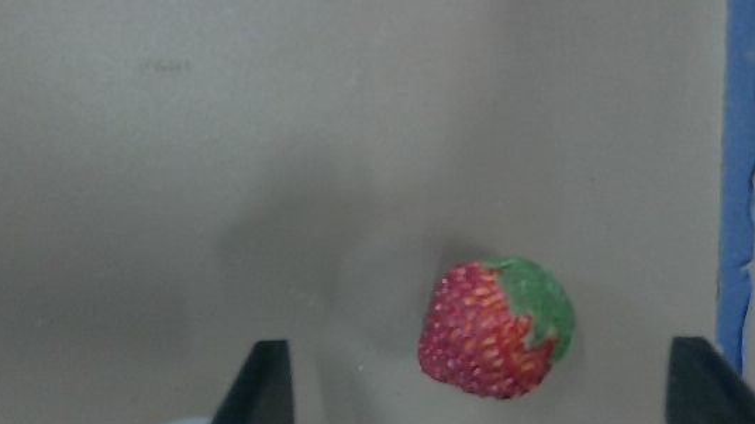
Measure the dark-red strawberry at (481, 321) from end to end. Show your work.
Actual span ≈ 3.3 cm
Endpoints: (429, 306), (567, 346)
Span in the image = √((567 - 429)² + (346 - 306)²) = 144 px
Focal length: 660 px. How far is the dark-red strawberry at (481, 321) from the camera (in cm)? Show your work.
Distance = focal length × actual span / span in the image = 660 × 3.3 / 144 = 15.1 cm
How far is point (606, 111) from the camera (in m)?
0.15
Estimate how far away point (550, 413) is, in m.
0.18
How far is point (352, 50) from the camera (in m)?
0.14
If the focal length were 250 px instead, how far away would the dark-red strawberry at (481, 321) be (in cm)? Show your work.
Distance = focal length × actual span / span in the image = 250 × 3.3 / 144 = 5.7 cm
